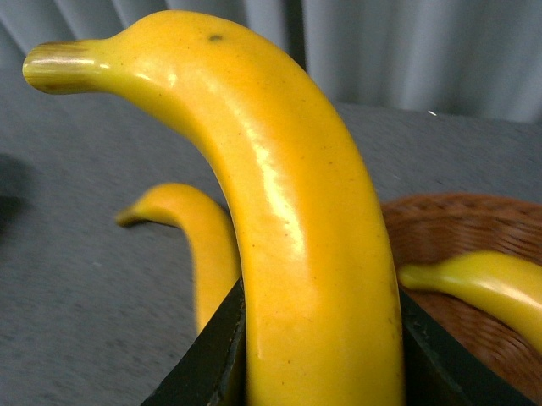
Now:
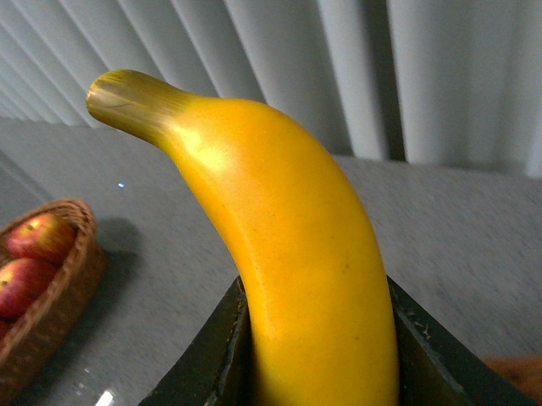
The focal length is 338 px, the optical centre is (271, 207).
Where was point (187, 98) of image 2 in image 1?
moved
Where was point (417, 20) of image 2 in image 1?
out of view
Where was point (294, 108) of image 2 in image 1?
hidden
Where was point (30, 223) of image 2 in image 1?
out of view
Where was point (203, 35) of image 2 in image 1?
out of view
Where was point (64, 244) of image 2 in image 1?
out of view
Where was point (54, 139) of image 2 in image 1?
out of view
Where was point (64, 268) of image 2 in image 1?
out of view
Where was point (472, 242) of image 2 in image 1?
[365, 154]
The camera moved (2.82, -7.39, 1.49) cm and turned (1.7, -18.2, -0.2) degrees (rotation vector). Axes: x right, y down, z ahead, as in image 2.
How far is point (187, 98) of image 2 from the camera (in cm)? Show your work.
Match in image 1: it moved, so can't triangulate
Depth by eye ≈ 9.2 cm
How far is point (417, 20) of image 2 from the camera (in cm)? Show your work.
Match in image 1: out of view, so can't triangulate
Depth by eye ≈ 27.3 cm
